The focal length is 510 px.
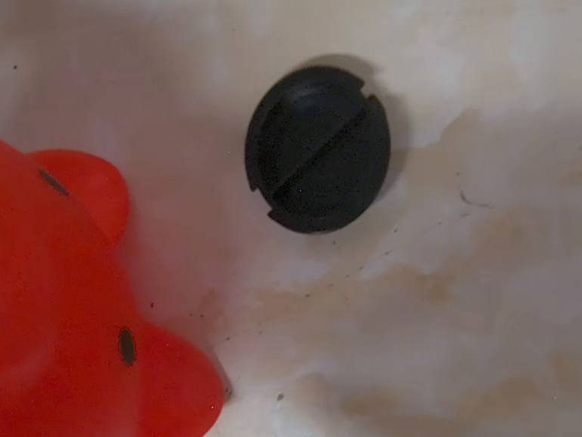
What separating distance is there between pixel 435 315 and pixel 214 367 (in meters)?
0.064

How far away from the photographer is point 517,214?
11.5cm

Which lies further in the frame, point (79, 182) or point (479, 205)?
point (79, 182)

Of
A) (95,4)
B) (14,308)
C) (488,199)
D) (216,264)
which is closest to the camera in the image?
(14,308)

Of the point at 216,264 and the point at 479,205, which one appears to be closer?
the point at 479,205

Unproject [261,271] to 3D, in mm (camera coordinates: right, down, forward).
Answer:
(-7, 14, 140)

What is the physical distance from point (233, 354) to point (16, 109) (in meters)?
0.103

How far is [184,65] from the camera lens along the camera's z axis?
0.153 meters

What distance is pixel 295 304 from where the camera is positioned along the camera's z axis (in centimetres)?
13.6

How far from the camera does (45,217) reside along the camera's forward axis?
103 mm

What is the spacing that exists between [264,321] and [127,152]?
0.063m

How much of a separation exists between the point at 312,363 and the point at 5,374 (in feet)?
0.237

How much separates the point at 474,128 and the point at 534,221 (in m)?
0.025

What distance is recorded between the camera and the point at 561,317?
109mm

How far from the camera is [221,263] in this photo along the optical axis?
14.5cm

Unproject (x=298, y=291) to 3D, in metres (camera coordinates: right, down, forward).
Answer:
(0.003, 0.019, 0.136)

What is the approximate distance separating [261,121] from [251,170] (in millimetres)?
12

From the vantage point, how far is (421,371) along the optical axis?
0.398 ft

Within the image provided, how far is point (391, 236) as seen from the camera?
12.6 cm

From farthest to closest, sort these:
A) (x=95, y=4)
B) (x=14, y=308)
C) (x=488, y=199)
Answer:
1. (x=95, y=4)
2. (x=488, y=199)
3. (x=14, y=308)

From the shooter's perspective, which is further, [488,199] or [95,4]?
[95,4]

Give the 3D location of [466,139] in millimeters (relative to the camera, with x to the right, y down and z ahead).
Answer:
(42, -17, 120)

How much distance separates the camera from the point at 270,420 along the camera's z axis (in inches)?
5.39
